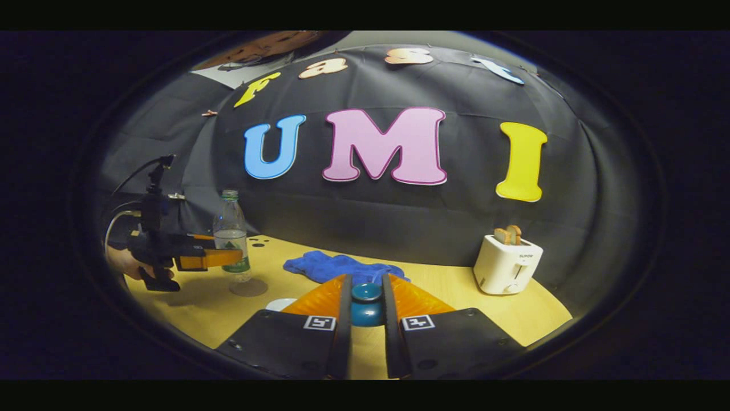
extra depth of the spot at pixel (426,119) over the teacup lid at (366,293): 286 mm.
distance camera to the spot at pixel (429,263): 571 mm.
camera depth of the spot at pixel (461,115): 360 mm.
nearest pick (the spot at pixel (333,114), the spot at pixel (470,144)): The spot at pixel (470,144).
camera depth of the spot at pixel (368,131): 463 mm.
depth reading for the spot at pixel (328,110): 467 mm.
